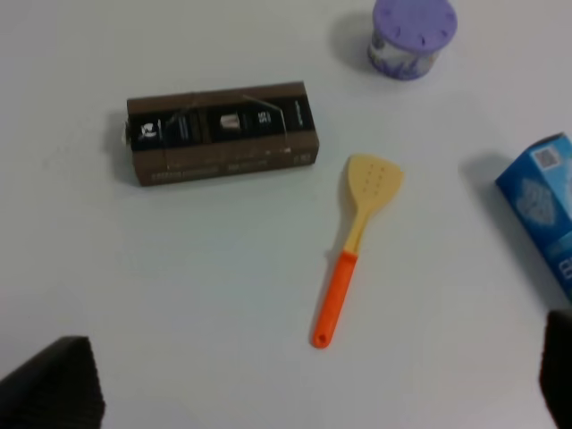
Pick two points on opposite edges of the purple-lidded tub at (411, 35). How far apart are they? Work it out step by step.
True size ≈ 7.2 cm
Edges: (371, 40), (451, 40)
Apparent size = 451 − 371 = 80 px
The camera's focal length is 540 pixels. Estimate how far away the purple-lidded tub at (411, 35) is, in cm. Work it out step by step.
Depth = focal length × true size / apparent size = 540 × 7.2 / 80 = 48.6 cm
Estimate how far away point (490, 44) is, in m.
0.563
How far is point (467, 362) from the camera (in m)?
0.422
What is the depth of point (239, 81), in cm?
51.4
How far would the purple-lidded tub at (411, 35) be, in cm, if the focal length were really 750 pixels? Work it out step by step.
Depth = focal length × true size / apparent size = 750 × 7.2 / 80 = 67.5 cm
